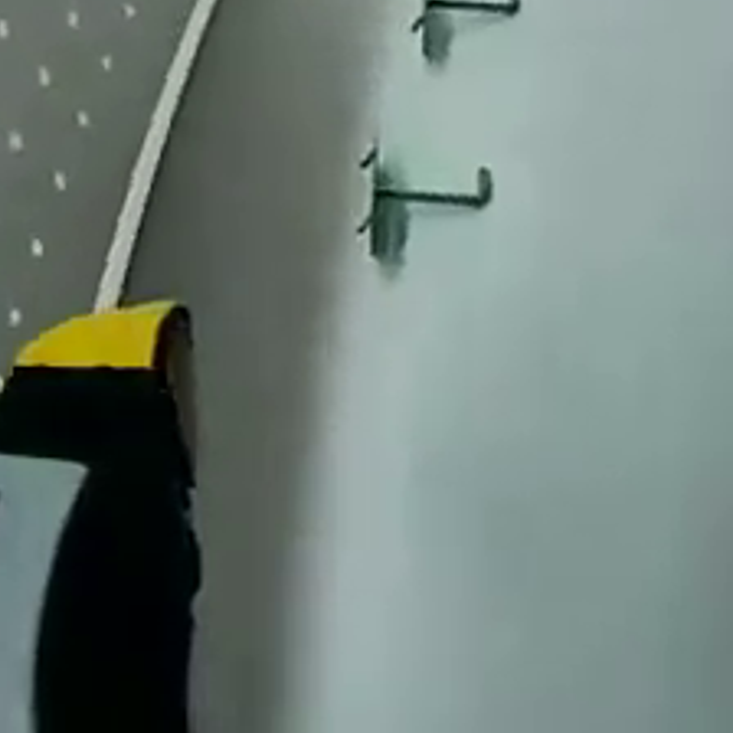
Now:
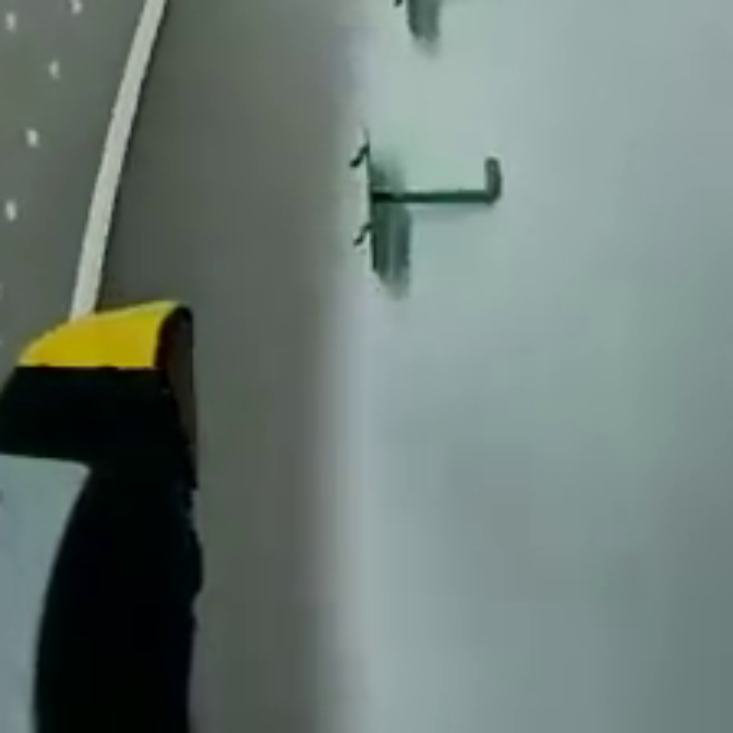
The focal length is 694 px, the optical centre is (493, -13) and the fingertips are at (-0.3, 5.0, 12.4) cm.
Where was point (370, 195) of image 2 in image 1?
[374, 191]
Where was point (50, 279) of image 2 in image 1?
[81, 261]
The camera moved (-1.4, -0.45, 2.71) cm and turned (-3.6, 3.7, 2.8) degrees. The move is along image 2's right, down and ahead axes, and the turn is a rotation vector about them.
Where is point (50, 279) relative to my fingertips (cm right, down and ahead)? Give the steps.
Match in image 1: (81, 261)
Lens distortion: too large to triangulate
Depth ≈ 17.4 cm
Right of the camera ≈ -14.1 cm
Down from the camera ≈ 9.3 cm
Offset = (right, down, depth) - fingertips = (-14.1, 9.3, 17.4) - (-0.3, 5.0, 12.4) = (-13.8, 4.3, 5.0) cm
Would the fingertips close on that exact spot? no
